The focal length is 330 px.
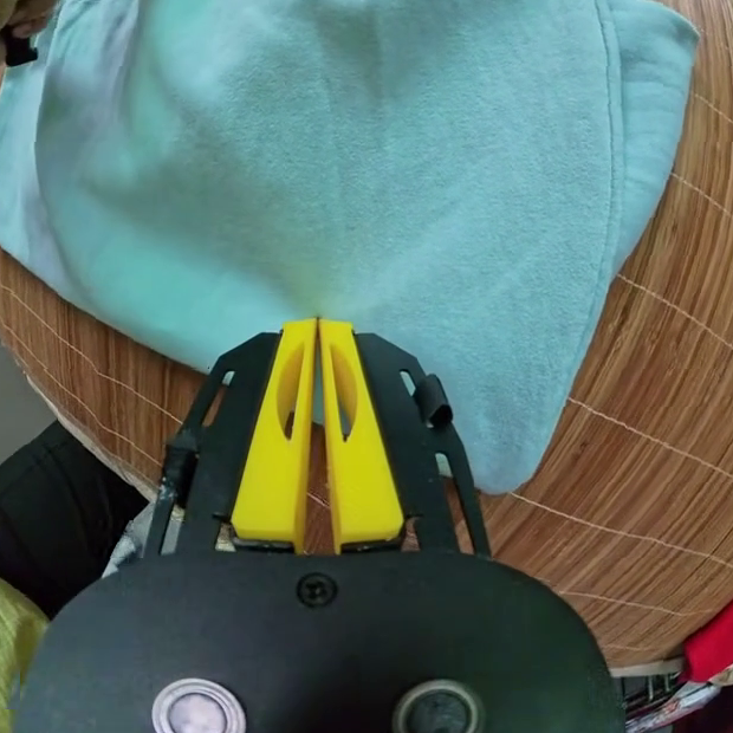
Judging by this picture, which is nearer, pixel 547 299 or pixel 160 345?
pixel 547 299

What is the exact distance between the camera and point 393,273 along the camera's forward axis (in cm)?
14.4

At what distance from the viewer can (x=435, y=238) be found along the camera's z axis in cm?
13.4

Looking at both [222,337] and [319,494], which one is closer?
[222,337]

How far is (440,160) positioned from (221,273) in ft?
0.407

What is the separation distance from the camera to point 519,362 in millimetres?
130

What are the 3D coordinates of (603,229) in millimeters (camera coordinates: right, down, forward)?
(95, -51, 105)

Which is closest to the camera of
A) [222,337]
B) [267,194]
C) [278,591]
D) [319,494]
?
[278,591]

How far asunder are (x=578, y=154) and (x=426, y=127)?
64mm

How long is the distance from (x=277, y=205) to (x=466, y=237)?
8.8 centimetres

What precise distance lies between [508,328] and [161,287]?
0.617 feet

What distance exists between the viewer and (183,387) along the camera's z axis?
225mm

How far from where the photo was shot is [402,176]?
12.8 cm

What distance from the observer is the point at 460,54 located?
0.309ft

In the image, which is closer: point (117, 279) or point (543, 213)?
point (543, 213)

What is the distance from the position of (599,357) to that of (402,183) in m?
0.132

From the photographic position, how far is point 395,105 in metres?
0.113

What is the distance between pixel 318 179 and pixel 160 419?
23.3cm

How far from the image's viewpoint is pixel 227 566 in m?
0.047

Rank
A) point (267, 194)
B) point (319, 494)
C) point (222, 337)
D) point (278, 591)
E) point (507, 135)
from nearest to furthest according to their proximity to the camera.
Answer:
point (278, 591) → point (507, 135) → point (267, 194) → point (222, 337) → point (319, 494)

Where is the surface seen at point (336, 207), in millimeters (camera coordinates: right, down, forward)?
(-13, -72, 138)

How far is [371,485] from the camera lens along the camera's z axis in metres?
0.070

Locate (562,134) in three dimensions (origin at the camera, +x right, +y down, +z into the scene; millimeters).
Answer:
(80, -88, 97)
